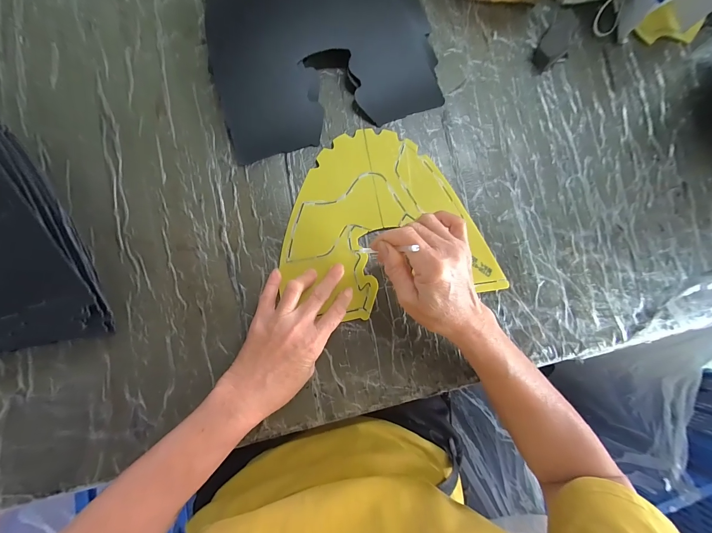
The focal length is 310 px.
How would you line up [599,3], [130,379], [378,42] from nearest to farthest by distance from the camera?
1. [130,379]
2. [378,42]
3. [599,3]

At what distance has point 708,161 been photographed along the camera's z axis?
41.9cm

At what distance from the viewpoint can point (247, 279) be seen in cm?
33.8

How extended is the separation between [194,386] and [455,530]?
0.865 ft

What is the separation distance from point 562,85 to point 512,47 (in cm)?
8.4

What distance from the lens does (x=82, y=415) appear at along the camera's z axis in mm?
298

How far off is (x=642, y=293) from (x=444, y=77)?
1.212 feet

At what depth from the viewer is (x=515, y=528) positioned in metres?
0.508

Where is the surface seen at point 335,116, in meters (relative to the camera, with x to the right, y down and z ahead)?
(-0.025, -0.179, 0.371)

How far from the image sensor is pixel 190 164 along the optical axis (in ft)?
1.122

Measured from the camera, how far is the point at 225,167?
348 millimetres

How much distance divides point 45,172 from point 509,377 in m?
0.504

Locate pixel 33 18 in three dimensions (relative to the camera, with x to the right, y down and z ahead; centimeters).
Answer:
(-34.6, -26.6, 33.2)

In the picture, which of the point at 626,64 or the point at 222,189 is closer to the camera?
the point at 222,189

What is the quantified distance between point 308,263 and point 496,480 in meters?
0.600

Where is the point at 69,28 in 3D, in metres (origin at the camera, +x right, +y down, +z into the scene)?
(-0.311, -0.258, 0.336)

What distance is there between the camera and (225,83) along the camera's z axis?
1.114 feet

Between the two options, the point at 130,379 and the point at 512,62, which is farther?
the point at 512,62

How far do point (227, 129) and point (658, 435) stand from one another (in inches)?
36.44

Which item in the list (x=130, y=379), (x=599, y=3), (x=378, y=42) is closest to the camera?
(x=130, y=379)

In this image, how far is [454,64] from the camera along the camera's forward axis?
395 millimetres

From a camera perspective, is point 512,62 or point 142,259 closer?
point 142,259

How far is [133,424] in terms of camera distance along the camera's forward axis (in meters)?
0.304
